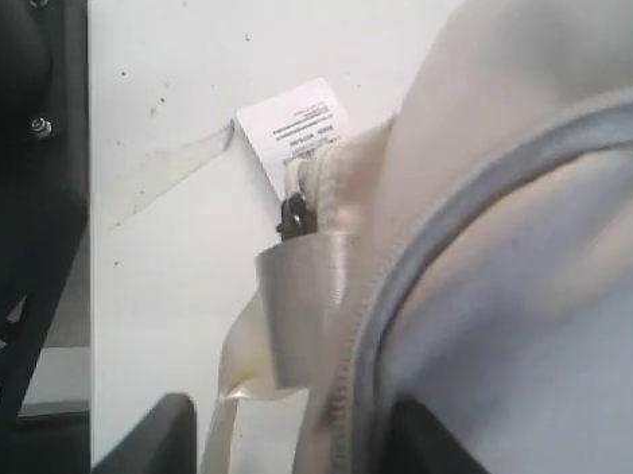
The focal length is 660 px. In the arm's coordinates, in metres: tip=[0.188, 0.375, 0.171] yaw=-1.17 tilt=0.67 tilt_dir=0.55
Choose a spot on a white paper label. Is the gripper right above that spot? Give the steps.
White paper label: pixel (294, 128)
Spot straight below the gripper: (329, 468)
Error right in the image ≈ -0.016 m
Error up in the image ≈ 0.152 m
Image right, in the arm's axes = (cos(yaw), sin(yaw)) = (cos(-1.17), sin(-1.17)) = (0.390, -0.921)
Image up, in the arm's axes = (-sin(yaw), cos(yaw)) = (0.921, 0.390)
Move = error right · image right + error up · image up = -0.016 · (0.390, -0.921) + 0.152 · (0.921, 0.390) = (0.134, 0.074) m
Target = tip + move = (0.188, 0.375) + (0.134, 0.074) = (0.322, 0.449) m
Length of the move = √(0.134² + 0.074²) = 0.153 m
Lined up (within 0.02 m)? 0.153 ≥ 0.02, so no
